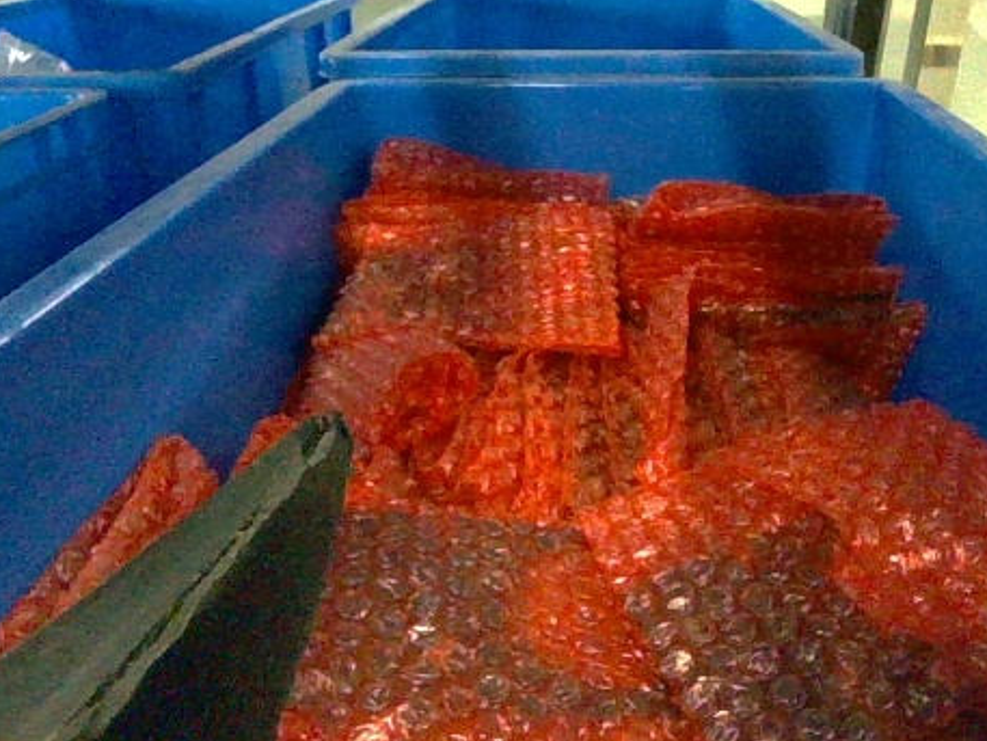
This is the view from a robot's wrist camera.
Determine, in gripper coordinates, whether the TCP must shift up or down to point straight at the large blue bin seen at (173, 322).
Down.
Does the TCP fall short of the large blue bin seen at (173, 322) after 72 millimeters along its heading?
Yes.
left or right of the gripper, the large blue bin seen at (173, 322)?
Left.
